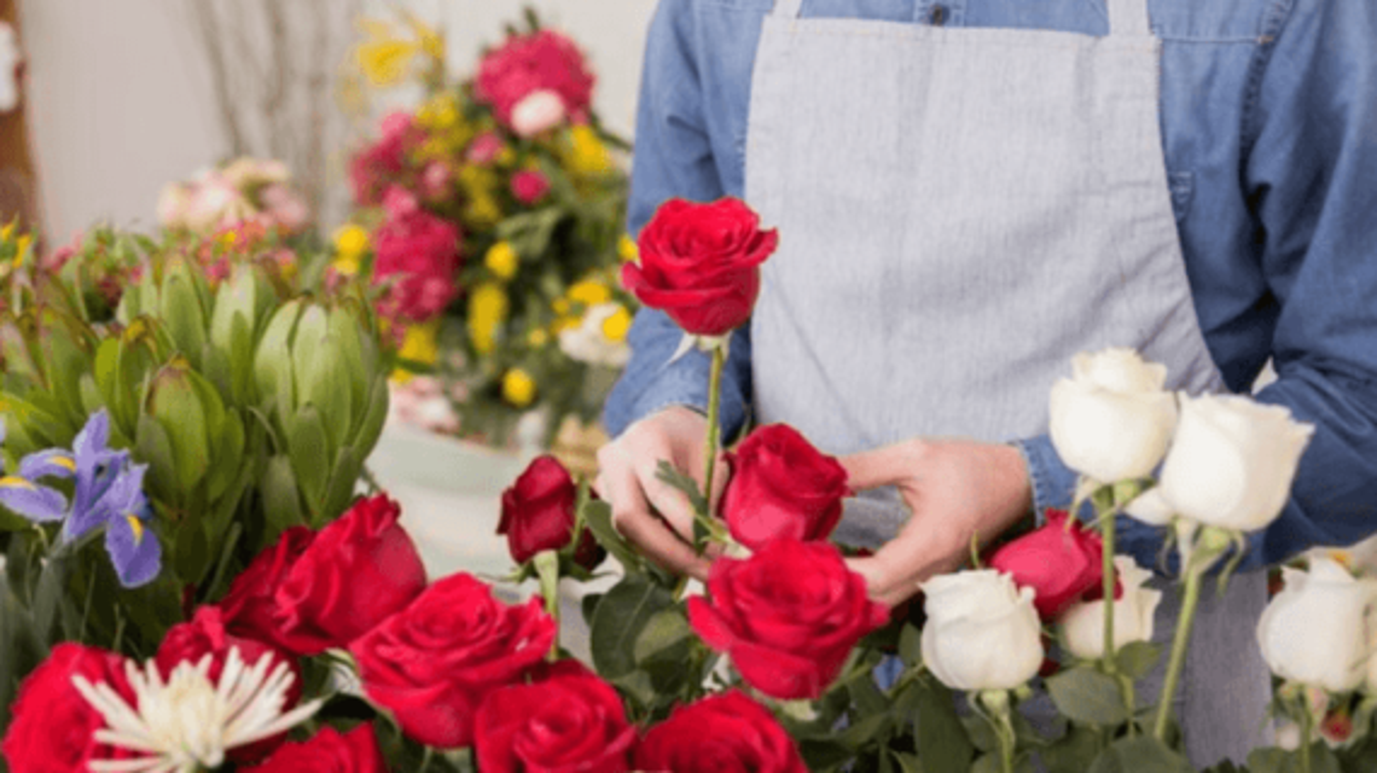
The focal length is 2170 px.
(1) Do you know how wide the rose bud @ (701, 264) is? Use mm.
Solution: 61 mm.
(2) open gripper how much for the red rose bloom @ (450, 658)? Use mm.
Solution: 68 mm.
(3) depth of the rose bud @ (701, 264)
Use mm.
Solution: 863 mm.
